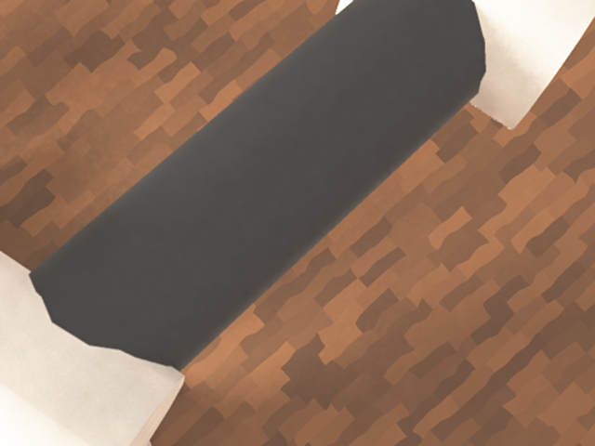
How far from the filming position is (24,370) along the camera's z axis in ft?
1.596

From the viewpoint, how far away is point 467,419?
0.864 metres

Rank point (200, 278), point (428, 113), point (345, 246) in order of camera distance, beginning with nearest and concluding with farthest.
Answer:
point (200, 278) < point (428, 113) < point (345, 246)

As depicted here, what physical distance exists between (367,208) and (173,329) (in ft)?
1.243

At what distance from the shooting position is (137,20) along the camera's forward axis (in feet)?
2.947

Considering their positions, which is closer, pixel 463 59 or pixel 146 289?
pixel 146 289

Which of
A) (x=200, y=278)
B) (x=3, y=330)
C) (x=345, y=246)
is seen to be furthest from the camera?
(x=345, y=246)

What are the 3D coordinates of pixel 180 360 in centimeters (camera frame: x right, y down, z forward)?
(-5.5, 6.4, 54.0)

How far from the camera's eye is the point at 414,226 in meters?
0.882

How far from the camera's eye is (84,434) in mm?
480

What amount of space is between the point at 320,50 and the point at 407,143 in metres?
0.065

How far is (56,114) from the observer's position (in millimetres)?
888

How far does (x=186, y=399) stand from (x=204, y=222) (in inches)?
14.07

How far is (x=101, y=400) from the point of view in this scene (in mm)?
489

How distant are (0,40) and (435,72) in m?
0.436

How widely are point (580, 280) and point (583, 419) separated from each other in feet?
0.343

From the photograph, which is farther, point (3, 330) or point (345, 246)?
point (345, 246)

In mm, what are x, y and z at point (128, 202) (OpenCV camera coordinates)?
(-79, -10, 544)

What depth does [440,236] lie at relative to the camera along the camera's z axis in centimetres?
88.1

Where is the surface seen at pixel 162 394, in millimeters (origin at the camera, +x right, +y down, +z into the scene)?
(-59, 75, 504)

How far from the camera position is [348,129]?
0.562 meters

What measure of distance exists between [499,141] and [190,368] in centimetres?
29.3

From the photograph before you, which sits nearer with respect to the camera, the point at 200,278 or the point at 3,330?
the point at 3,330
